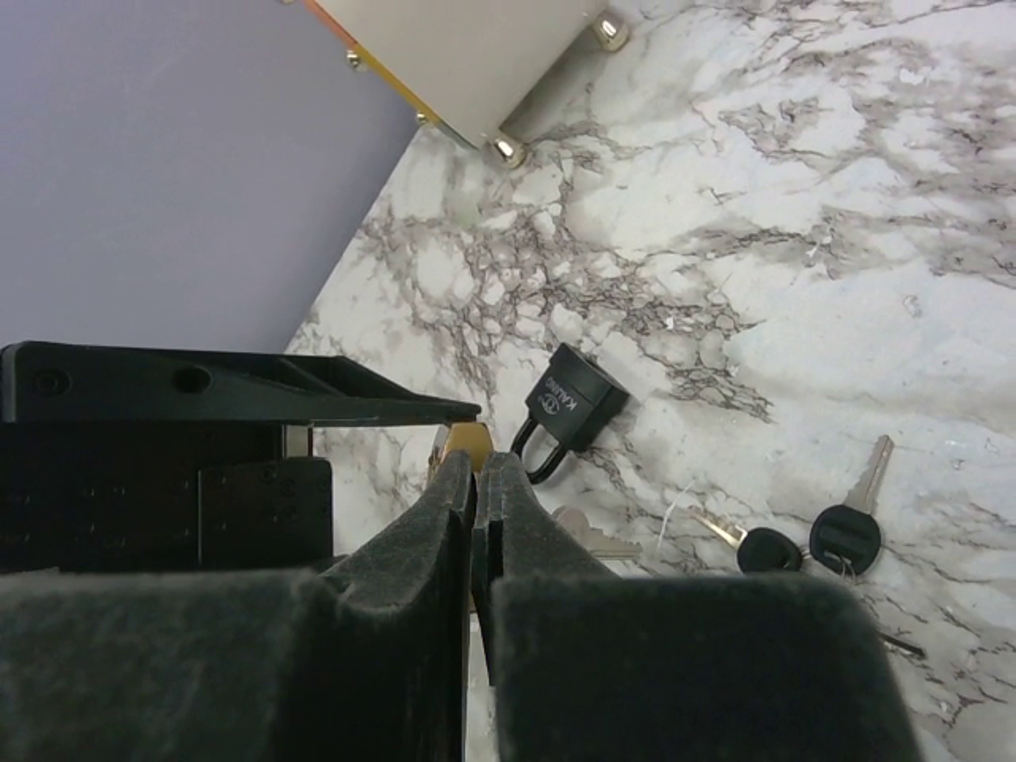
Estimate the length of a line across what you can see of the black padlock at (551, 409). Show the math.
Physical size ≈ 5.1 cm
Edge pixels: (531, 390), (589, 445)
Size in the image = √((589 − 531)² + (445 − 390)²) = 80 px
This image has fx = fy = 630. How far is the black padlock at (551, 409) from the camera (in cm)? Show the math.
Depth = focal length × physical size / size in the image = 630 × 5.1 / 80 = 40.2 cm
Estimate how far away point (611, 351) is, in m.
0.400
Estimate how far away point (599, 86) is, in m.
0.512
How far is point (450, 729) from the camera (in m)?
0.071
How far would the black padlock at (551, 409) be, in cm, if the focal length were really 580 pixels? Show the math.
Depth = focal length × physical size / size in the image = 580 × 5.1 / 80 = 37.0 cm
